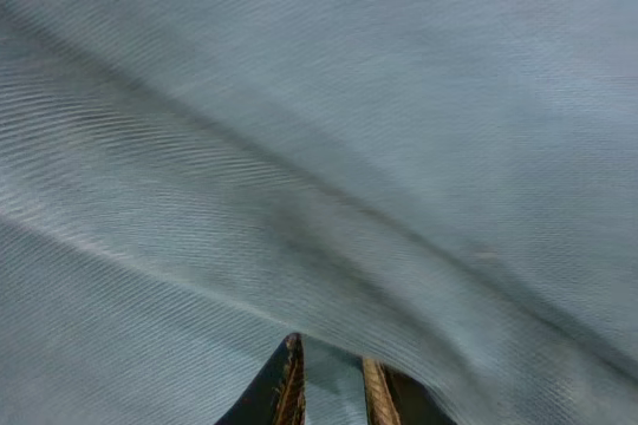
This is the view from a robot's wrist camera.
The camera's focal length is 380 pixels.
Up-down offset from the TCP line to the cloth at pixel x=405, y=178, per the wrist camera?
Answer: up: 4.1 centimeters
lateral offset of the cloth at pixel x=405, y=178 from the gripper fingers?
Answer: right: 1.5 centimeters
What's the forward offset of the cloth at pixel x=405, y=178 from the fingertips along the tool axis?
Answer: about 1.4 centimeters
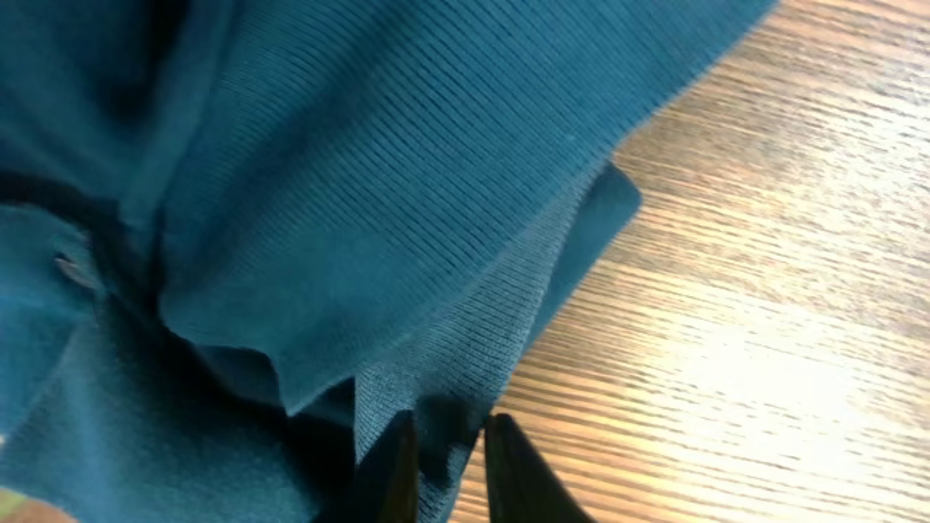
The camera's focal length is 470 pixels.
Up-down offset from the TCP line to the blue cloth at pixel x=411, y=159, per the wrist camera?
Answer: up: 5.3 centimeters
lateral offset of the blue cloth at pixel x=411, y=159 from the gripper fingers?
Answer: left: 0.8 centimeters
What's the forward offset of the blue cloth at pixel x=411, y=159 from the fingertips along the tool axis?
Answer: about 0.9 centimeters
